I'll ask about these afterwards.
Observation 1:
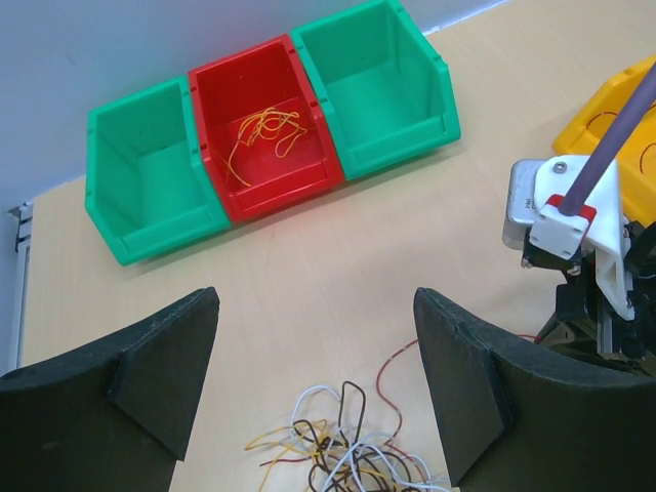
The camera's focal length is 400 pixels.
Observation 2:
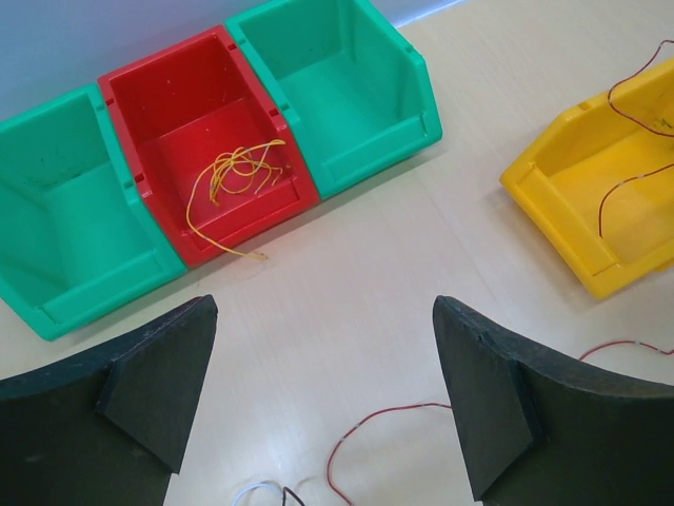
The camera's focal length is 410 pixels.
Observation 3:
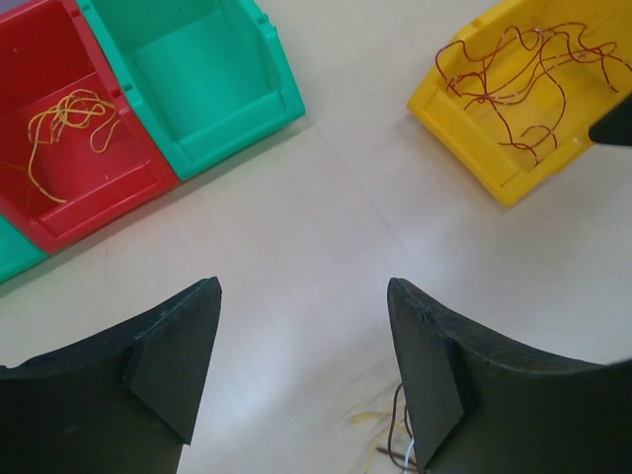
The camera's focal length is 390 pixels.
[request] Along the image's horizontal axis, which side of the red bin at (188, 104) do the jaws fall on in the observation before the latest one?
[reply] right
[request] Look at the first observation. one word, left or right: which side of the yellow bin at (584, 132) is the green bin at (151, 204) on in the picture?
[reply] left
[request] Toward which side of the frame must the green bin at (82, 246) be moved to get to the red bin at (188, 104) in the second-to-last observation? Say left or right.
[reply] right
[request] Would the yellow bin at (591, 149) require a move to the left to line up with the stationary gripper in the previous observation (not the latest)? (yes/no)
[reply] yes
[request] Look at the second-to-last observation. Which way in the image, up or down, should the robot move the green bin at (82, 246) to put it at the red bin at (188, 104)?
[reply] up
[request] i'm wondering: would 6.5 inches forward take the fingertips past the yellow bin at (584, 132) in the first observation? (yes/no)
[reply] no
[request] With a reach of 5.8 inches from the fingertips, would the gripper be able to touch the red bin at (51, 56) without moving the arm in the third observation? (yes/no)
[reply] no
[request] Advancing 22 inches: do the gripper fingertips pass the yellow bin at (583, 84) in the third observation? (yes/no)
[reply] yes
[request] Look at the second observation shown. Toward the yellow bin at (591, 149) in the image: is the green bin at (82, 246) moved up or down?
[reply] up
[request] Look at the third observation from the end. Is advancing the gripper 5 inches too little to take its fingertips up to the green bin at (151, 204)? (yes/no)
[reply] yes
